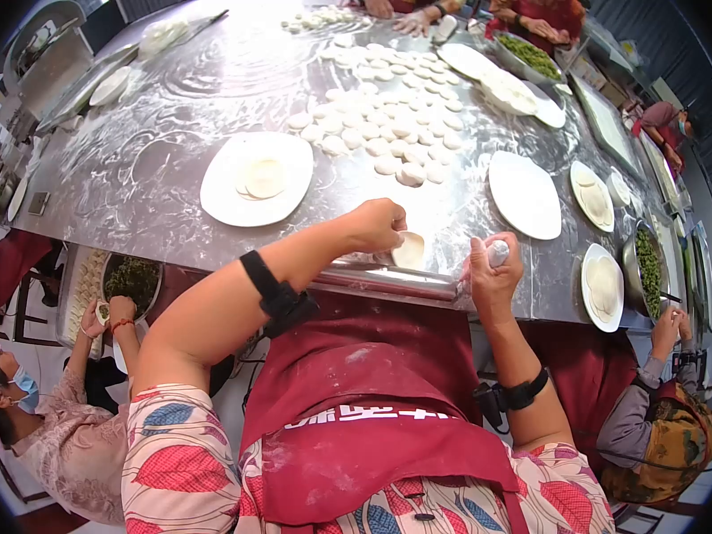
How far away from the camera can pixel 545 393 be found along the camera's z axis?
0.278m

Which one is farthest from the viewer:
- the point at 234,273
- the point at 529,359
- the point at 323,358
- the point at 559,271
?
the point at 559,271

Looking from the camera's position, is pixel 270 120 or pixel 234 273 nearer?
pixel 234 273

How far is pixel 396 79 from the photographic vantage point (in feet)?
1.633

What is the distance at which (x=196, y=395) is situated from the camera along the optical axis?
173 mm

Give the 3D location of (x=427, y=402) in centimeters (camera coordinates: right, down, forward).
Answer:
(9.0, 16.9, 30.2)

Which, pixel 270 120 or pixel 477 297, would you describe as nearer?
pixel 477 297

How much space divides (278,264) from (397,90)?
18.36 inches

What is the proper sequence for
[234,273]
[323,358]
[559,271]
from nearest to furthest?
1. [234,273]
2. [323,358]
3. [559,271]

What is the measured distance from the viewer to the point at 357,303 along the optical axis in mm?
437

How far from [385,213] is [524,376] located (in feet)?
0.924

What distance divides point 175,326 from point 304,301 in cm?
14.6

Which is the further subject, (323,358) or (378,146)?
(378,146)

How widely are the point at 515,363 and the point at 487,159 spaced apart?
378 mm

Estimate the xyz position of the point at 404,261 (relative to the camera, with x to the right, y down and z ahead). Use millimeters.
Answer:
(70, -8, 385)

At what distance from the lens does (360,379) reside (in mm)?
329

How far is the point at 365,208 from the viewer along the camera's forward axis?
0.308 m

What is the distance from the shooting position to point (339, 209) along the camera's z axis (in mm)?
410

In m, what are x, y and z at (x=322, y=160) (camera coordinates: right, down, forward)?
(-0.056, -0.179, 0.429)

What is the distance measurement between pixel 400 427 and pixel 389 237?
216 mm

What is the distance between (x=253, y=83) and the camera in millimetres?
469

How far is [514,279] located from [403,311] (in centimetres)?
20.1

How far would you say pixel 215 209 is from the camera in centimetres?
38.0
